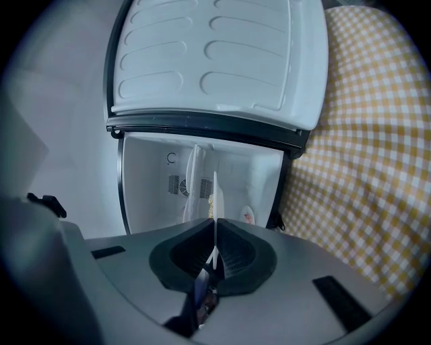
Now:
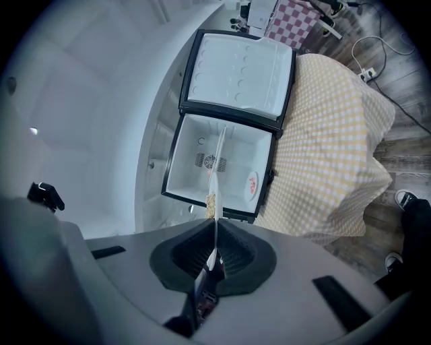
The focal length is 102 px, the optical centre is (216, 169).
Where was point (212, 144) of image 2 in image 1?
[186, 162]
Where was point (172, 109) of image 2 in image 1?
hidden
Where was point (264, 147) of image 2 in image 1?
[270, 173]
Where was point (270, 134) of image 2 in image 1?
[280, 153]
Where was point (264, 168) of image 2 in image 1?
[266, 211]
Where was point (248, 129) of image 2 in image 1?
[239, 147]
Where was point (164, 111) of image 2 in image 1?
hidden
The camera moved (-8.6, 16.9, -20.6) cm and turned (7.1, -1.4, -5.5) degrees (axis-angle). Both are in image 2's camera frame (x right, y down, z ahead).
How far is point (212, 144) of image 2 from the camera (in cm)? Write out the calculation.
In image 1: (186, 162)
Lens distortion: small
With the camera's turn undone = (186, 162) rotated by (-7.1, 1.4, 5.5) degrees = (189, 172)
Disparity in y = 172 - 144 = 28 px
Pixels from centre = 172 - 169 = 3 px
Depth = (focal length × move down - pixels from centre × move ahead) / disparity = (102 × 16.9 - 3 × (-20.6)) / 28 = (1723.8 - (-61.8)) / 28 = 1785.6 / 28 = 63.8 cm
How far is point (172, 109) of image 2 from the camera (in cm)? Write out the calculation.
In image 1: hidden, so can't triangulate
Depth ≈ 325.5 cm
